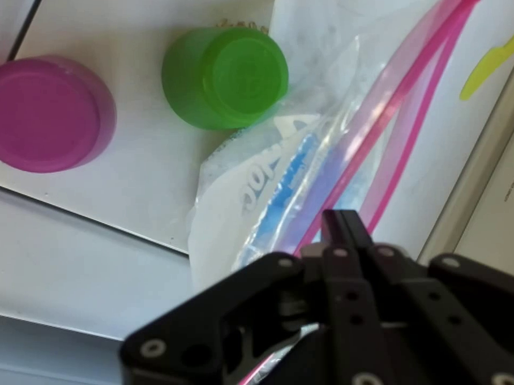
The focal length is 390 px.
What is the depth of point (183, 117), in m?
0.29
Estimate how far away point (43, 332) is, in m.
0.37
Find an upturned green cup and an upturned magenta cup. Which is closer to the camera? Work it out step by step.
Upturned green cup: pixel (242, 77), depth: about 22.9 cm
Upturned magenta cup: pixel (45, 115), depth: about 19.6 cm
Comparison: 19.6 < 22.9
Answer: upturned magenta cup
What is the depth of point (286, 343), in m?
0.12
